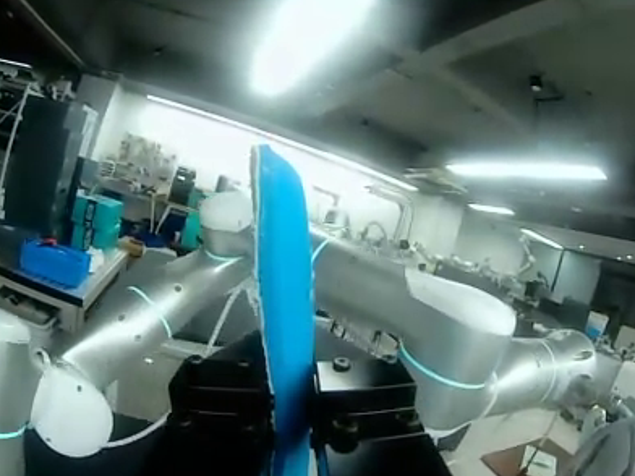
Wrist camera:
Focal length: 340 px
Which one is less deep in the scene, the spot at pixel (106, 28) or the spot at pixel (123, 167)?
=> The spot at pixel (106, 28).
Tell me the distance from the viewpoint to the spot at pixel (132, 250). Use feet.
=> 5.9 feet.
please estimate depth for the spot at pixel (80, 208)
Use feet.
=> 4.6 feet.
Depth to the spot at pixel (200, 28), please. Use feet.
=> 7.7 feet.
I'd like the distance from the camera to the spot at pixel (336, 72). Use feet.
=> 8.7 feet.
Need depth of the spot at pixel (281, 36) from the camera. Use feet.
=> 5.8 feet.
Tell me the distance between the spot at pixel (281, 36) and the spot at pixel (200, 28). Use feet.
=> 3.6 feet.
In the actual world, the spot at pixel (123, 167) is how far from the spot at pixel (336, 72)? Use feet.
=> 9.0 feet.
